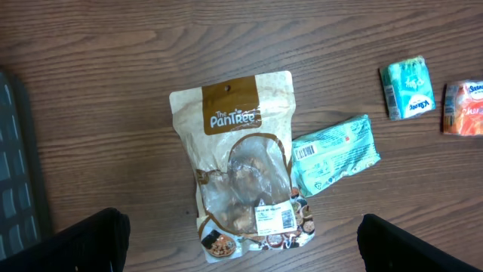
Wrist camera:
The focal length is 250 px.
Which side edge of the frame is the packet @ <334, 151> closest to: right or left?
Right

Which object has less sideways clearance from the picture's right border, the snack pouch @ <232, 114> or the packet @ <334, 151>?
The packet

